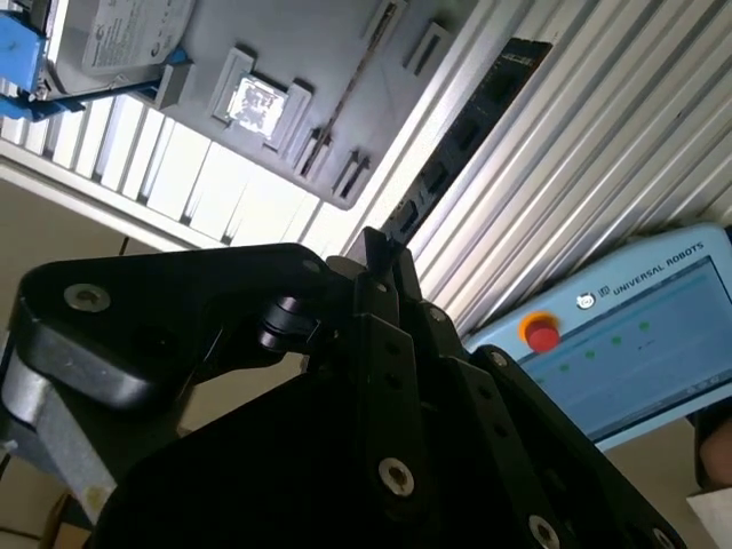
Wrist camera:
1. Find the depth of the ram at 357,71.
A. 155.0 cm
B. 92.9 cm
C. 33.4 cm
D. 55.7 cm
C
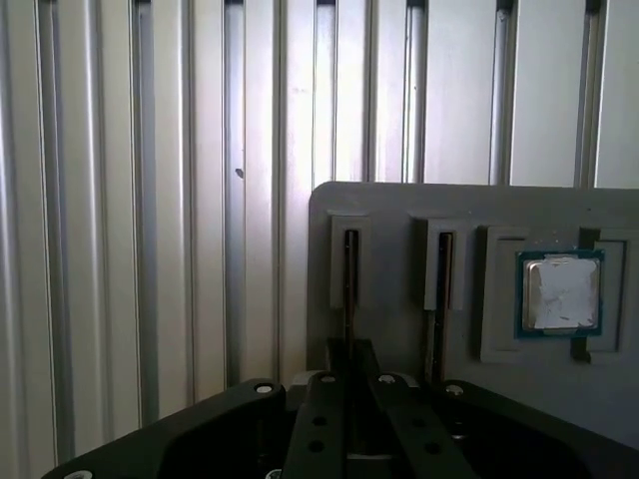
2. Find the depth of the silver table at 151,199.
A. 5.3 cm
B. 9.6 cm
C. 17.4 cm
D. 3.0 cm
C
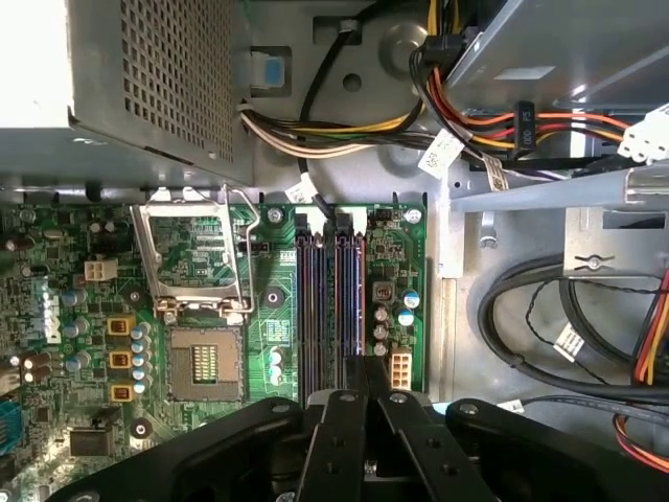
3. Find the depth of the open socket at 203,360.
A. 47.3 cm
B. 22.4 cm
B
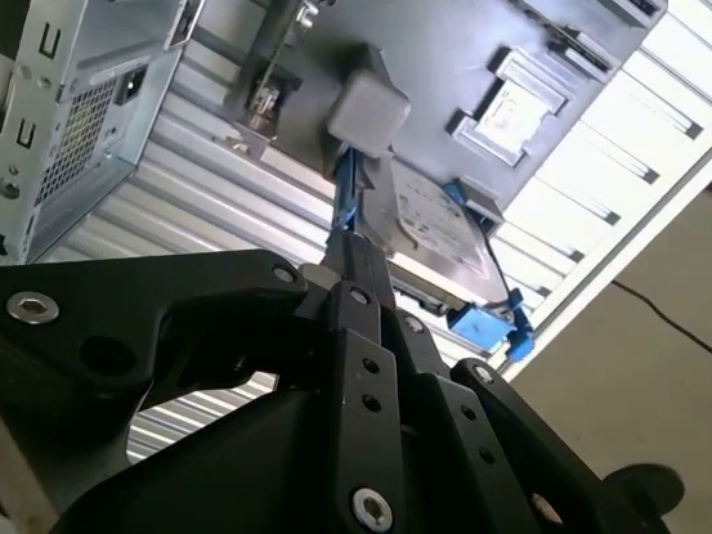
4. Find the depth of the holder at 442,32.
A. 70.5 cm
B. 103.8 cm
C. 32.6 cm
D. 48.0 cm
C
